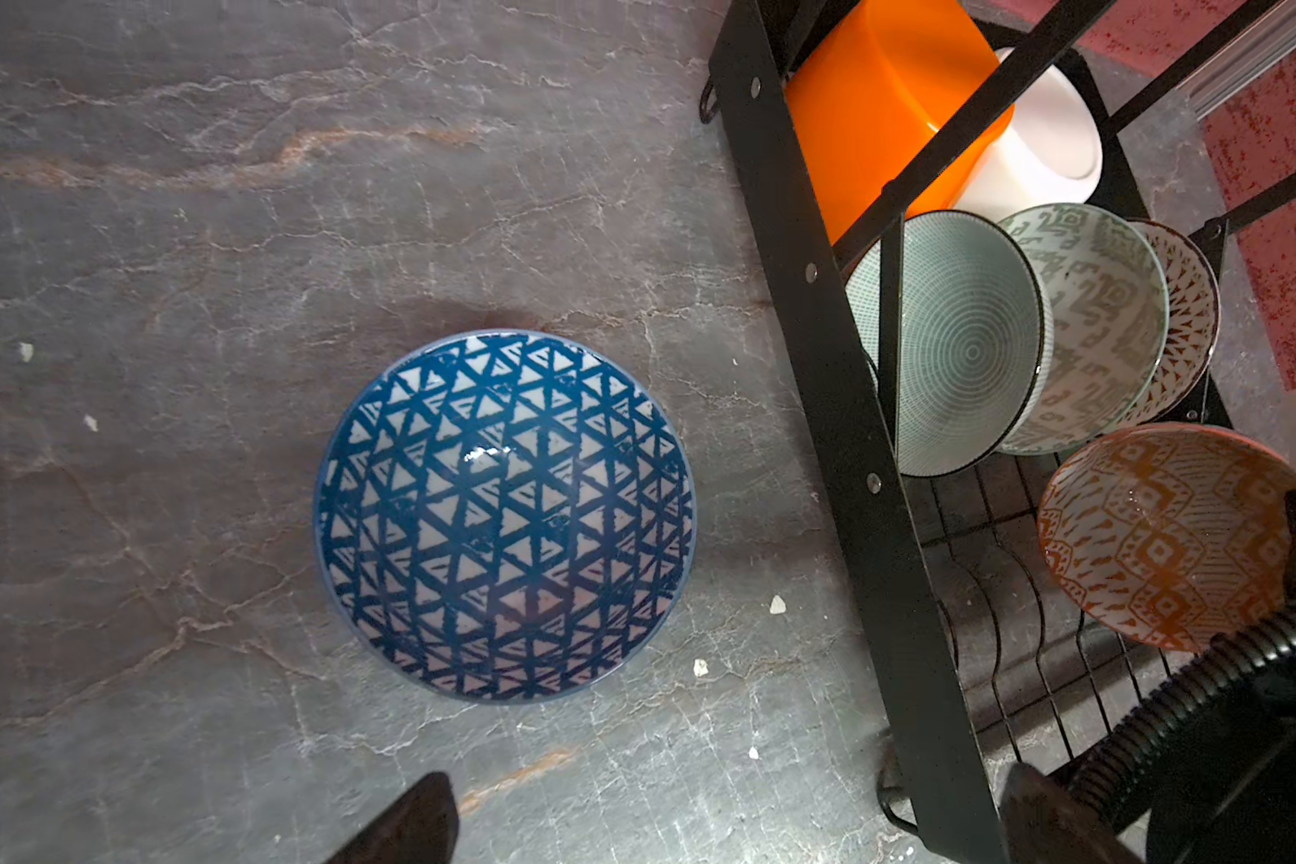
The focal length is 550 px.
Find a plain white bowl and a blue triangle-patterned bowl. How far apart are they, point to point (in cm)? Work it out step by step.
Plain white bowl: at (1045, 143), depth ≈ 32.2 cm
Blue triangle-patterned bowl: at (503, 515), depth ≈ 22.2 cm
Offset in the image plane ≈ 34.0 cm
Depth offset = 32.2 - 22.2 = 10.0 cm
Total distance = √(offset in the image plane² + depth offset²) = √(34.0² + 10.0²) = 35.4 cm
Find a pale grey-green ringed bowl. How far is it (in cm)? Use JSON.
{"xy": [951, 347], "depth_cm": 26.3}
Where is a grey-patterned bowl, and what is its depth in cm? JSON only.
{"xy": [1096, 322], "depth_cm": 30.0}
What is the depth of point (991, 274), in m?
0.234
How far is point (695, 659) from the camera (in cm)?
24.9
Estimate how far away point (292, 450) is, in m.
0.207
